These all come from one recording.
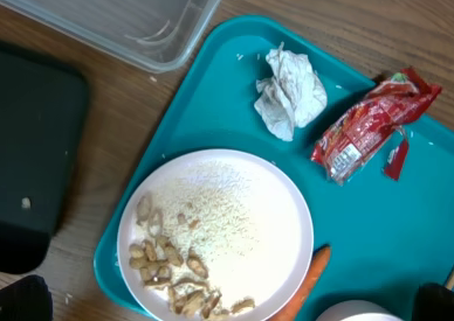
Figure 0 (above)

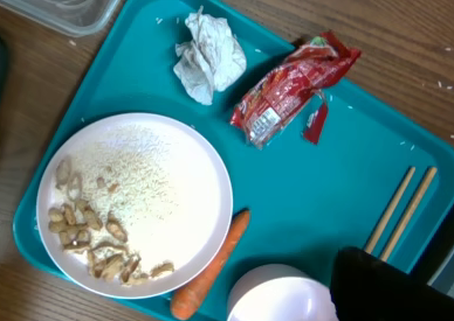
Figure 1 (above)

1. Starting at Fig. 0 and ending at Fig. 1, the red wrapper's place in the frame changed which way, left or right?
Left.
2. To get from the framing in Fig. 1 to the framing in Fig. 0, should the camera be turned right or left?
Left.
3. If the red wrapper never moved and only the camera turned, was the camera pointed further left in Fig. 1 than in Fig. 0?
No.
